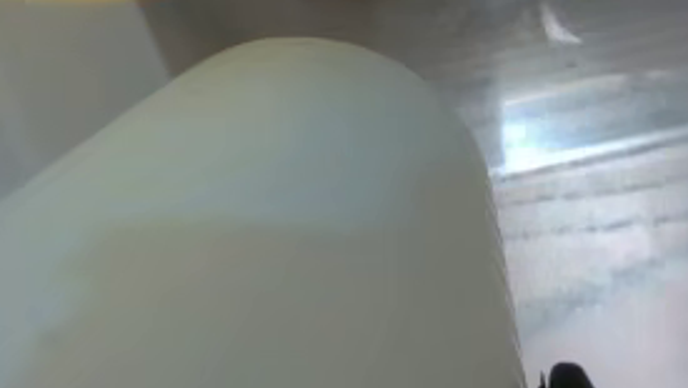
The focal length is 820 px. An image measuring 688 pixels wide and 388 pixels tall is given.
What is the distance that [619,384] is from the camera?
0.229 m

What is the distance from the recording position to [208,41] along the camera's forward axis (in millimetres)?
206

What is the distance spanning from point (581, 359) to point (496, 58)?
9.3cm

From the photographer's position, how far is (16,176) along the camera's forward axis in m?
0.238

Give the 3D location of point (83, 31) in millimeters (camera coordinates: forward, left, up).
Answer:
(213, 62, 41)

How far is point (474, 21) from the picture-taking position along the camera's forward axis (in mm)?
189

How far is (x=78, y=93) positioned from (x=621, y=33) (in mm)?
137

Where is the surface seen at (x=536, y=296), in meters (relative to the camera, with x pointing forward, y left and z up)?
(0.221, -0.053, -0.028)

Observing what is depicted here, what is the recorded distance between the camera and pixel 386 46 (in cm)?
19.7

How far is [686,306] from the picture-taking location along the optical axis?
21.3 cm

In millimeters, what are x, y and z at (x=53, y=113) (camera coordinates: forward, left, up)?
(227, 73, 21)

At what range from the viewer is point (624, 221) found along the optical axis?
205mm

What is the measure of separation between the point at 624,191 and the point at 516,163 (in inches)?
1.13

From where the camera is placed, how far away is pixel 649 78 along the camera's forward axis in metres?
0.186

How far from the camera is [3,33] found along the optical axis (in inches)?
8.60
